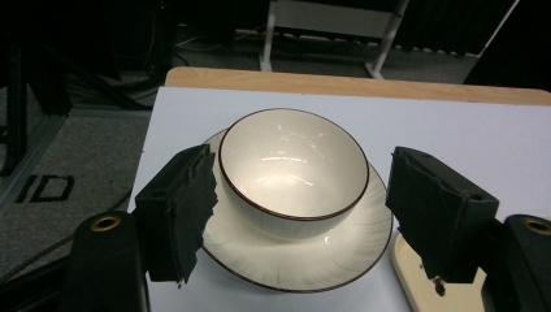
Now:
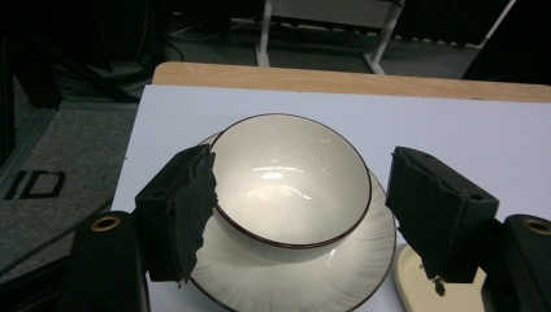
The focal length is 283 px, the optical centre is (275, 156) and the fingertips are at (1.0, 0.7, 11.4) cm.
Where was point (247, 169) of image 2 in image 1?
[256, 159]
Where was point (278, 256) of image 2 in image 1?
[285, 230]
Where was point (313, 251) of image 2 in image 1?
[317, 224]
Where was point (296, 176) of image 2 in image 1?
[301, 166]
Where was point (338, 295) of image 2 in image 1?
[339, 270]
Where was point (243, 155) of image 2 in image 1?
[252, 146]
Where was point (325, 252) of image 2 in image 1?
[327, 230]
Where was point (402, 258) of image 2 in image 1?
[398, 241]
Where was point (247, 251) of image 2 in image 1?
[257, 228]
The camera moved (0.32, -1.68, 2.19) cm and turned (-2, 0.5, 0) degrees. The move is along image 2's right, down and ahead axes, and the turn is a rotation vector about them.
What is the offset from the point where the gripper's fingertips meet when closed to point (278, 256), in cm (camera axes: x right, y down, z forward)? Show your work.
Match in image 1: (285, 230)
Lens distortion: small
With the camera's turn undone = (285, 230) rotated by (2, -0.5, 0) degrees = (282, 220)
Parallax in y = 220 - 256 = -36 px
Pixels from centre = 220 - 156 = 64 px
Depth = (focal length * move down - pixels from centre * move ahead) / parallax = (283 * (-1.68) - 64 * 2.19) / (-36) = (-475.44 - 140.16) / (-36) = -615.6 / (-36) = 17.1 cm
Right of the camera = (x - centre x) * depth / focal length = (278 - 275) * 17.1 / 283 = 0.2 cm
Down from the camera = (y - centre y) * depth / focal length = (256 - 156) * 17.1 / 283 = 6.0 cm
From the fingertips = (right, down, depth) - fingertips = (0.2, 6.0, 17.1) - (1.0, 0.7, 11.4) = (-0.8, 5.3, 5.7) cm
Would the fingertips close on that exact spot? no
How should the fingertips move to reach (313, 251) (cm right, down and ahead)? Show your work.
Match in image 1: (317, 224)
Lens distortion: small
With the camera's turn undone = (317, 224) rotated by (2, -0.5, 0) degrees = (314, 214)
Parallax in y = 214 - 251 = -37 px
Pixels from centre = 214 - 156 = 58 px
Depth = (focal length * move down - pixels from centre * move ahead) / parallax = (283 * (-1.68) - 58 * 2.19) / (-37) = (-475.44 - 127.02) / (-37) = -602.46 / (-37) = 16.3 cm
Right of the camera = (x - centre x) * depth / focal length = (313 - 275) * 16.3 / 283 = 2.2 cm
Down from the camera = (y - centre y) * depth / focal length = (251 - 156) * 16.3 / 283 = 5.5 cm
From the fingertips = (right, down, depth) - fingertips = (2.2, 5.5, 16.3) - (1.0, 0.7, 11.4) = (1.2, 4.8, 4.9) cm
Would the fingertips close on that exact spot? no
